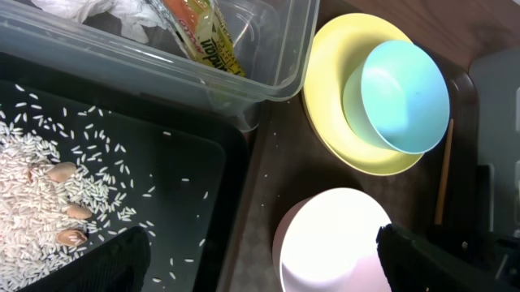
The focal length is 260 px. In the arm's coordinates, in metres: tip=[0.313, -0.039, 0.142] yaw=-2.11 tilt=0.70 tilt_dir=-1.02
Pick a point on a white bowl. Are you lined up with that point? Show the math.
White bowl: at (326, 259)
Where the gripper would land if it went straight down: (199, 208)
Gap right in the picture ≈ 0.127 m
Gap up in the picture ≈ -0.052 m
Picture right, in the arm's axes = (cos(yaw), sin(yaw)) = (cos(-2.11), sin(-2.11)) = (-0.513, -0.858)
Picture up, in the arm's axes = (-sin(yaw), cos(yaw)) = (0.858, -0.513)
Move = gap right * picture right + gap up * picture up = 0.127 * (-0.513, -0.858) + (-0.052) * (0.858, -0.513) = (-0.110, -0.082) m
New position = tip + move = (0.313, -0.039) + (-0.110, -0.082) = (0.203, -0.121) m
Length of the move = sqrt((-0.110)^2 + (-0.082)^2) = 0.137 m
Lined up (within 0.02 m)? 0.137 >= 0.02, so no
